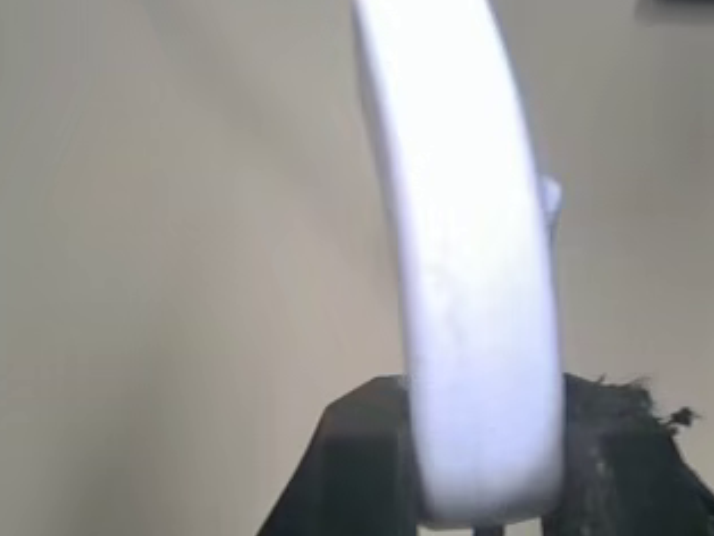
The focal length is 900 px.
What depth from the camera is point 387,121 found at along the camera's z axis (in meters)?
0.083

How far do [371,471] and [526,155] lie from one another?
0.032 meters

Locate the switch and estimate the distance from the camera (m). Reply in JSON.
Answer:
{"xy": [465, 250], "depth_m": 0.077}

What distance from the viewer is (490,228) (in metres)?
0.078

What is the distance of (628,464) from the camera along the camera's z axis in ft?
0.230

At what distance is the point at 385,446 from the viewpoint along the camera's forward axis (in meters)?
0.077

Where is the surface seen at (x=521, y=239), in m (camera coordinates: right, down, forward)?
(0.015, -0.002, 0.079)

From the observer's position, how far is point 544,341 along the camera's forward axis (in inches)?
3.07

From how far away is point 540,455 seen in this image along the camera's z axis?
75 millimetres

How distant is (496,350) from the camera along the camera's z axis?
0.076 meters

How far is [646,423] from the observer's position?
0.078 meters

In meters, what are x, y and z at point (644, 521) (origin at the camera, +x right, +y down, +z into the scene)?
(0.021, 0.019, 0.065)

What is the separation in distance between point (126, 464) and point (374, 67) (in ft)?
0.441

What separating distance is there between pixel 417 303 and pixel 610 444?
2.0cm

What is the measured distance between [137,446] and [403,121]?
13.8cm
